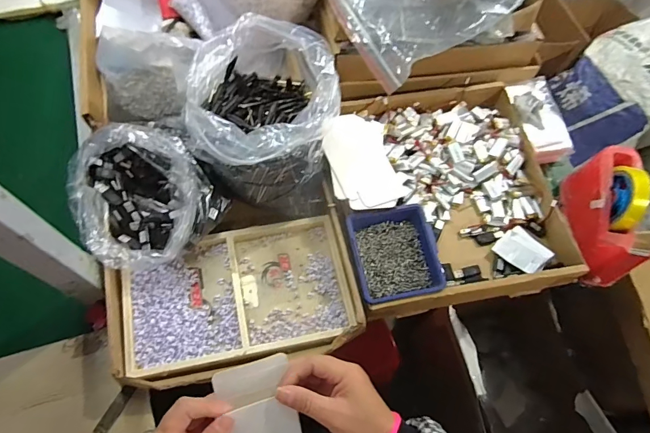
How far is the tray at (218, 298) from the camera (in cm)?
59.2
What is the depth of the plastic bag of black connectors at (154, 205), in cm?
58.1
